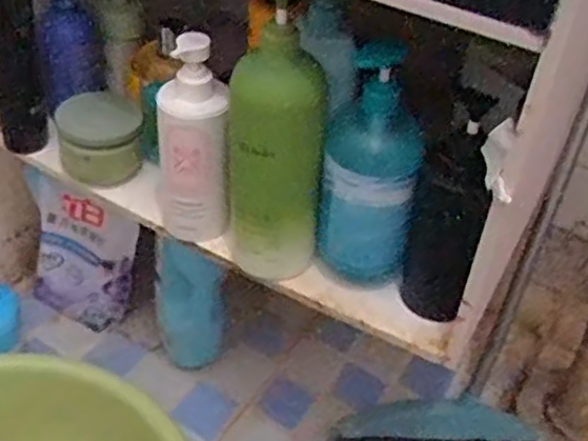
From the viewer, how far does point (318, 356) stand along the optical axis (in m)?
0.98

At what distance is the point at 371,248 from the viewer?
0.61m

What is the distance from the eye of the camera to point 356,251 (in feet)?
2.03

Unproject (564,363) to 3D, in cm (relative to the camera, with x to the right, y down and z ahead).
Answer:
(42.5, 22.4, 109.9)

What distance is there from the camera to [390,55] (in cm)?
52.7

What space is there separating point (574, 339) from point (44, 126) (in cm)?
82.6

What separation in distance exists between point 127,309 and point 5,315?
0.16 metres

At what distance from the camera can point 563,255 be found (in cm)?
100.9

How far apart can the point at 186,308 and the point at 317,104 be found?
46.9cm

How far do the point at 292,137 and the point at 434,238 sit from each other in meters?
0.15

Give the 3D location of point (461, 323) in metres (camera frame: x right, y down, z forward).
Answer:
(0.136, 0.083, 0.568)

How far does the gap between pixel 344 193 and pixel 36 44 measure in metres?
0.38

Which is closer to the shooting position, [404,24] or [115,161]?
[404,24]

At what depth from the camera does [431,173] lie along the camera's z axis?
57.0cm

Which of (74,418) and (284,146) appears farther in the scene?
(74,418)

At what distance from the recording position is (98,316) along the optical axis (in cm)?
99.8

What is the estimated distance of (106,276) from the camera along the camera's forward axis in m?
0.97

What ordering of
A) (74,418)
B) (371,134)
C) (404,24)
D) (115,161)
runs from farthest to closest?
1. (74,418)
2. (115,161)
3. (371,134)
4. (404,24)

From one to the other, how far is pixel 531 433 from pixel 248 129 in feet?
1.99

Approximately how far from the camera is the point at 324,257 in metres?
0.64

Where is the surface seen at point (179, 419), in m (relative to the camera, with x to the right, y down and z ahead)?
(-0.148, 0.255, 0.927)

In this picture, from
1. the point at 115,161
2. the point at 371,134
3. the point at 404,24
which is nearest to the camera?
the point at 404,24

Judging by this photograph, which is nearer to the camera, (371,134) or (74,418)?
(371,134)
